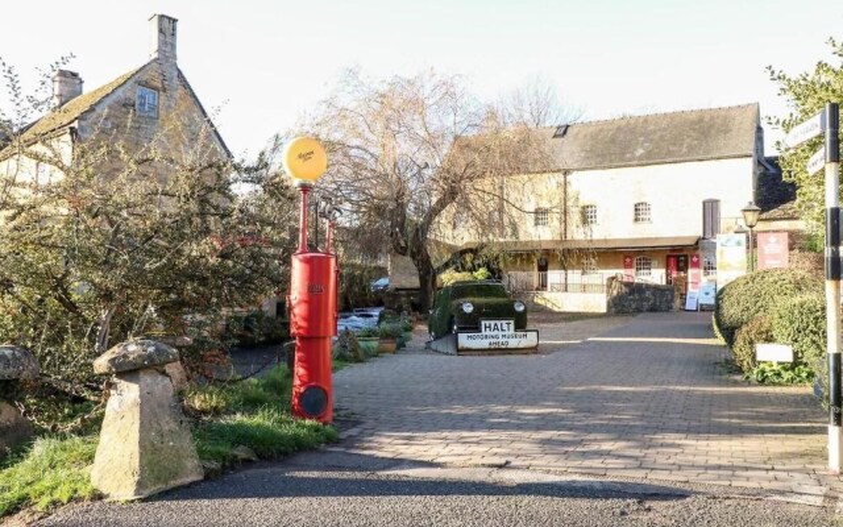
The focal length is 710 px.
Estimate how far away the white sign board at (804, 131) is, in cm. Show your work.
Endpoints: (782, 144), (825, 120)
True span ≈ 37.9 cm
Apparent span = √((825 - 782)² + (144 - 120)²) = 49 px
Depth = focal length · true span / apparent span = 710 · 37.9 / 49 = 549.2 cm
